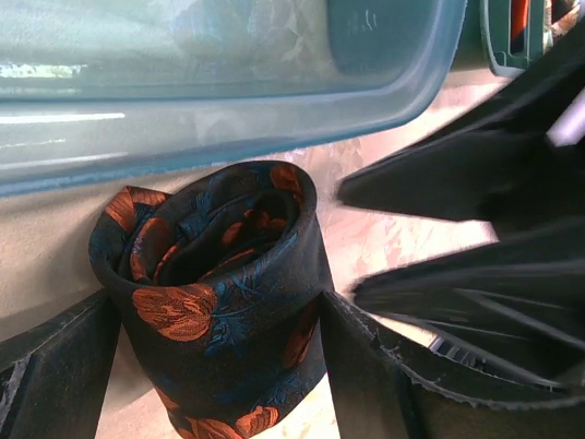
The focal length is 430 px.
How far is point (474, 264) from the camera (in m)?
0.132
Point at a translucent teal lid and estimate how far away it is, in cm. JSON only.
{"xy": [43, 75], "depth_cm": 13.3}
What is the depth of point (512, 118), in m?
0.161
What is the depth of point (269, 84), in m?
0.210
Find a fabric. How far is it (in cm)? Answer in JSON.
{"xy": [162, 247], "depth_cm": 15.0}
